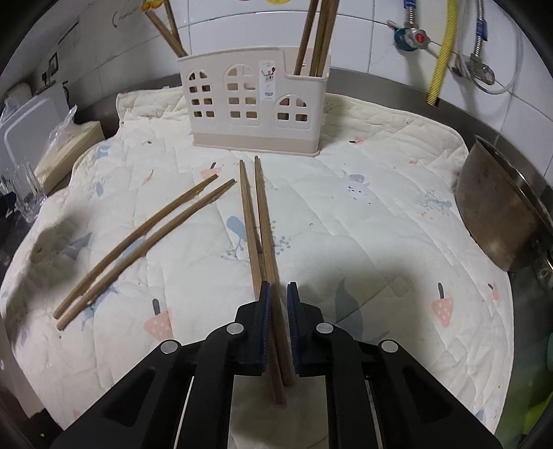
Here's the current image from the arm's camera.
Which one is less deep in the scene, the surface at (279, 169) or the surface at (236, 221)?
the surface at (236, 221)
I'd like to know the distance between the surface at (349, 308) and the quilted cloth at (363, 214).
3.8 inches
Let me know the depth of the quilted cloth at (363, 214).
7.5 inches
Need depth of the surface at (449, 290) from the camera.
5.3 inches
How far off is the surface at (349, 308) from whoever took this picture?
5.2 inches
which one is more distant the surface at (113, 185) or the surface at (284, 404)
the surface at (113, 185)
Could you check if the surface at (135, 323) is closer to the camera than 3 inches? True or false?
false
